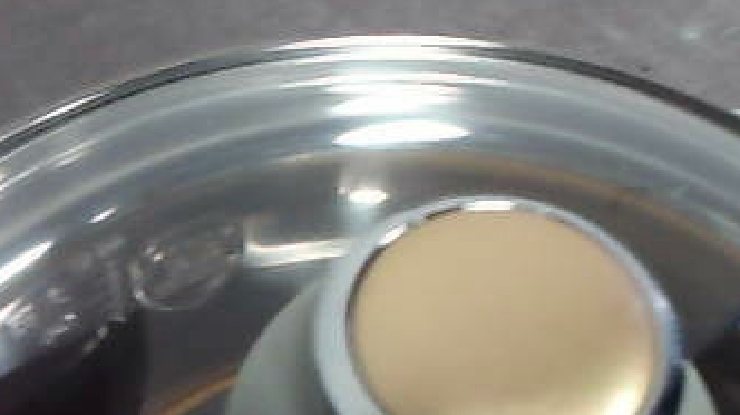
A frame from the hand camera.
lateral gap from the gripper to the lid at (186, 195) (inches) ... left by 3
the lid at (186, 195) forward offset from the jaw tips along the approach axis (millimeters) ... 95
